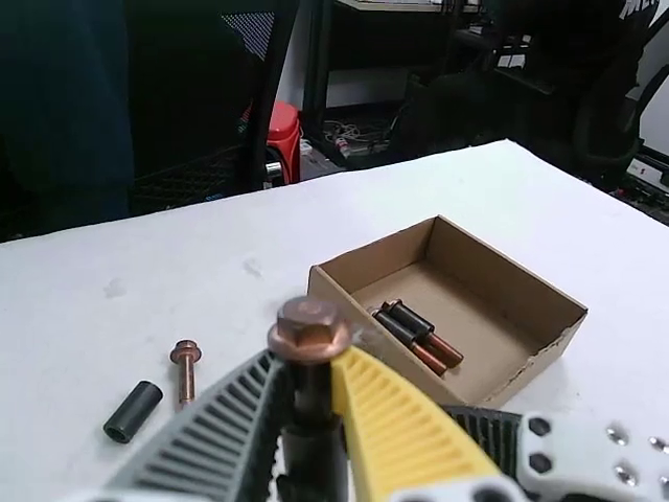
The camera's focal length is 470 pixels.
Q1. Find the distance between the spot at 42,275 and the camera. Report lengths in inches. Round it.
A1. about 19 in

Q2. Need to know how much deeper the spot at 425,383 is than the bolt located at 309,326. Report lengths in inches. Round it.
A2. about 10 in

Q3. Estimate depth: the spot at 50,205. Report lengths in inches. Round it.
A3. about 26 in

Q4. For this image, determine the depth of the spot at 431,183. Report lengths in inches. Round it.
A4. about 28 in

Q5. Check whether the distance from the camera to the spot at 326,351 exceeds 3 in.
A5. yes

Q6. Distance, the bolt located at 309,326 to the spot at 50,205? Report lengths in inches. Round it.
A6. about 27 in

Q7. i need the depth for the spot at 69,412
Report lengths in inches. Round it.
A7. about 14 in

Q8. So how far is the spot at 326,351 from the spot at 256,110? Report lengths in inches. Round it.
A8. about 32 in

